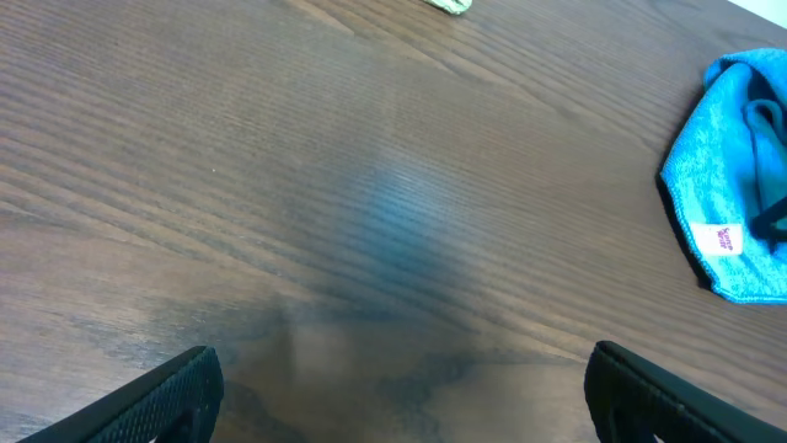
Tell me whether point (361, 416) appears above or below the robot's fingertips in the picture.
below

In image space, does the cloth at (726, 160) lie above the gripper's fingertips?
yes

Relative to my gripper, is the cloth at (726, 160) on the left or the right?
right

